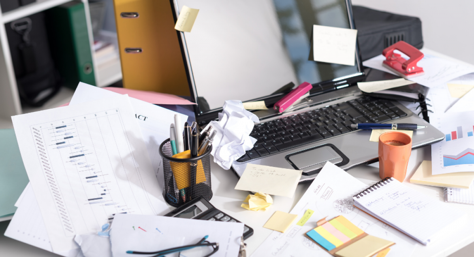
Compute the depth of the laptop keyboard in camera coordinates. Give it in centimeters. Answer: 90.0 centimeters
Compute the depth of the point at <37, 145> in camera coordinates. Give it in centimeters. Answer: 73.0 centimeters
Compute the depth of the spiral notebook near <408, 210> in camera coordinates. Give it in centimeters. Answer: 72.0 centimeters
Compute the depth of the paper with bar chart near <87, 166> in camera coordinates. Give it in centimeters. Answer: 73.6 centimeters
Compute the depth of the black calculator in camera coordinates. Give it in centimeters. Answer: 71.7 centimeters
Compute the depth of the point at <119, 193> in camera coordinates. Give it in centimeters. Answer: 73.6 centimeters
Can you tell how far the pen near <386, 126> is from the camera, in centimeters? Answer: 87.0 centimeters
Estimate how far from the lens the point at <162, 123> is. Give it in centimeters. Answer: 81.7 centimeters
